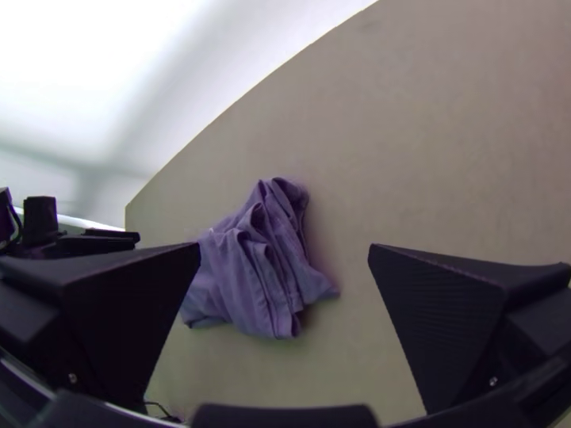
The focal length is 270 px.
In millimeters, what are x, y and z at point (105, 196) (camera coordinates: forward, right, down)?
(860, -675, -44)

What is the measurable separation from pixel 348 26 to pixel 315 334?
42.1cm

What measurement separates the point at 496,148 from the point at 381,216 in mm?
139

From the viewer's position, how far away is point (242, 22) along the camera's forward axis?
1.253 feet

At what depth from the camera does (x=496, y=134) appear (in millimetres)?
194

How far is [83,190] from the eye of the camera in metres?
0.78

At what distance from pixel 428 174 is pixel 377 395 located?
0.801ft

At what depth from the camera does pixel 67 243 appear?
0.20 m

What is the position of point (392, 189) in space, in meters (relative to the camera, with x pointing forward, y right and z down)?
(0.266, 0.111, -0.024)

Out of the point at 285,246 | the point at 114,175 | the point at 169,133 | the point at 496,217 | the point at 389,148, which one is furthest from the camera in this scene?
the point at 114,175

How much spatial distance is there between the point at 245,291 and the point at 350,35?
1.242 feet

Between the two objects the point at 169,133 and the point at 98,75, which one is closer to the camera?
the point at 98,75

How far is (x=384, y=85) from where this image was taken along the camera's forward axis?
28.0 cm

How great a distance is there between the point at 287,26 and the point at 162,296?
1.599ft

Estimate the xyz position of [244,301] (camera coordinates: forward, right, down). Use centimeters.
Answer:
(33.5, -5.2, 11.3)

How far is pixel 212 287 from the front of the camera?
15.63 inches

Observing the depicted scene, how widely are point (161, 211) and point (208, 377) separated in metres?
0.40

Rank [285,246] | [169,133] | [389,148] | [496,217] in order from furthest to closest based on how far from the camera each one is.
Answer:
1. [169,133]
2. [285,246]
3. [389,148]
4. [496,217]

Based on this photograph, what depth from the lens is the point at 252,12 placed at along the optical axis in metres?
0.36

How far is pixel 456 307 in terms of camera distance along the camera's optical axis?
0.06 metres

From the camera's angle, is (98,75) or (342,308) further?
(98,75)

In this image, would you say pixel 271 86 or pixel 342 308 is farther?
pixel 271 86

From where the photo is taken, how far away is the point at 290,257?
0.30 meters
